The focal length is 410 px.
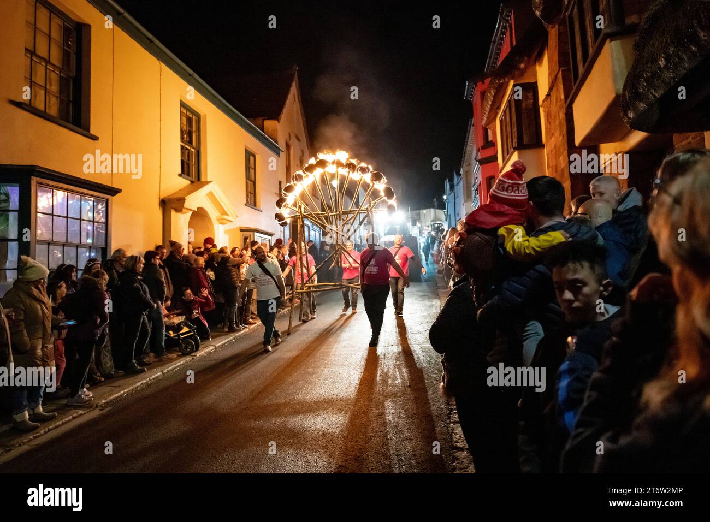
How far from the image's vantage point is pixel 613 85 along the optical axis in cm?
539

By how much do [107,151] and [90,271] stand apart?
432cm

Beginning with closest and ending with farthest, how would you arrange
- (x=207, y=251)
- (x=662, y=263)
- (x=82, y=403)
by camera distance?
1. (x=662, y=263)
2. (x=82, y=403)
3. (x=207, y=251)

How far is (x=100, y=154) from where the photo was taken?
8523 mm

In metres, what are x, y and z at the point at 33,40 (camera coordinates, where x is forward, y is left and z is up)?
(7.15, 5.65, 3.88)

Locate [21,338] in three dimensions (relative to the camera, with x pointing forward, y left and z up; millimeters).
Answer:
(4309, 3523, -817)

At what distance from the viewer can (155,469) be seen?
11.2 feet

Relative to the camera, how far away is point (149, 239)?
10148 millimetres

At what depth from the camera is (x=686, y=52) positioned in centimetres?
293

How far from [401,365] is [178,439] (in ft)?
11.2

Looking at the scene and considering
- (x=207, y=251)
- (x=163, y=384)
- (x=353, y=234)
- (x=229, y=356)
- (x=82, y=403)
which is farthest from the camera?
(x=207, y=251)

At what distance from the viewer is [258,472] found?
330cm

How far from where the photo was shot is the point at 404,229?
31469mm

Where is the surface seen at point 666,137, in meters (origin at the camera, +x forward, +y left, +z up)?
(6.48, -4.94, 1.96)

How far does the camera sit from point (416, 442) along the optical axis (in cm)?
375

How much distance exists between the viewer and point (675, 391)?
1041 millimetres

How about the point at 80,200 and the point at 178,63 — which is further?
the point at 178,63

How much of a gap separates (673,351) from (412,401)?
13.0 ft

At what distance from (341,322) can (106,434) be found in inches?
261

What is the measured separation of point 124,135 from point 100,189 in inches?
70.0

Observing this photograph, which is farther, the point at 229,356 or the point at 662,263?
the point at 229,356

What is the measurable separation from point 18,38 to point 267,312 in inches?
241
